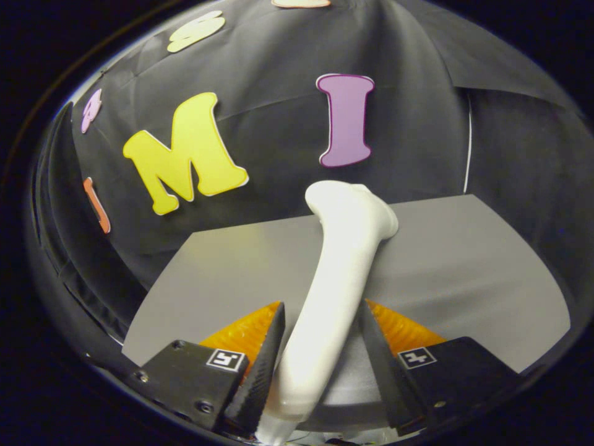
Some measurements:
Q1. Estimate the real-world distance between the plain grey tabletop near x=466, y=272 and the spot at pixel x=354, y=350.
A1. About 11.5 centimetres.

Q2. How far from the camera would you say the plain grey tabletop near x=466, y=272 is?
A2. About 11.4 centimetres.

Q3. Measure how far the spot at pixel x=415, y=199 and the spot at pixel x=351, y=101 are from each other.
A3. About 35.1 centimetres.

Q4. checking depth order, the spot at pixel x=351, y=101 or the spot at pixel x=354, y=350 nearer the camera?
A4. The spot at pixel x=354, y=350.

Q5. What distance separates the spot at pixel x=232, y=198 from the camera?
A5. About 51.5 centimetres.

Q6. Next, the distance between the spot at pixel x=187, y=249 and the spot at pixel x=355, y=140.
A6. About 45.2 centimetres.

